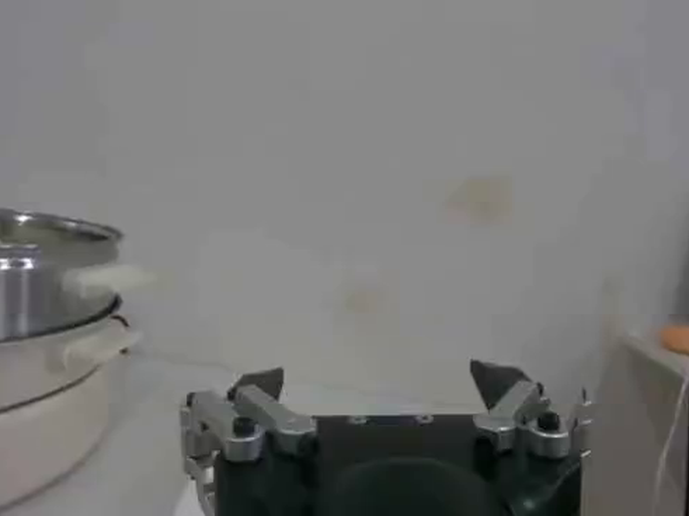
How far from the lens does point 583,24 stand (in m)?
0.605

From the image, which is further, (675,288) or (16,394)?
(675,288)

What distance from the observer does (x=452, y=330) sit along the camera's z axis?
67.5cm

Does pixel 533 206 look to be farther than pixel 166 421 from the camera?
Yes

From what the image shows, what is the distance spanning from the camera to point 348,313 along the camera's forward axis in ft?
2.256

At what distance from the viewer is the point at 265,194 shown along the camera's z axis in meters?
0.679

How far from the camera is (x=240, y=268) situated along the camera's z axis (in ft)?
2.282

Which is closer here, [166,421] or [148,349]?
[166,421]

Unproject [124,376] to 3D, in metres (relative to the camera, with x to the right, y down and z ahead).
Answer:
(-0.305, 0.164, 0.649)

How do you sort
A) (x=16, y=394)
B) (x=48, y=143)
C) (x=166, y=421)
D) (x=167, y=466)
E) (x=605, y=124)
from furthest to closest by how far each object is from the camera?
(x=48, y=143) > (x=605, y=124) > (x=166, y=421) > (x=167, y=466) > (x=16, y=394)

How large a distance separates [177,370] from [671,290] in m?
0.720

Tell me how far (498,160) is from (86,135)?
0.602 m

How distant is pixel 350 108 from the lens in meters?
0.650

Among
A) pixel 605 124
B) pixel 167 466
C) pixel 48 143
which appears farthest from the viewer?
pixel 48 143

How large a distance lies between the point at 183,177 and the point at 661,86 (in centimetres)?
67.6

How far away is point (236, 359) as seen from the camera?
71.4 cm

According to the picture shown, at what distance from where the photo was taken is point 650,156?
616 mm

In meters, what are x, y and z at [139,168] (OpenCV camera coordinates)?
(-0.303, -0.131, 0.699)

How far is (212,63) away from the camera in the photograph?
26.21 inches

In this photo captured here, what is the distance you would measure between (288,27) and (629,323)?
635 millimetres

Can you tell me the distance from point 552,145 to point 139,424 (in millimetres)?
632

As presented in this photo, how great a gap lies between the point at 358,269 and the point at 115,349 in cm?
35.0

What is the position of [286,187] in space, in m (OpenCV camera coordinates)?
(-0.082, -0.101, 0.674)
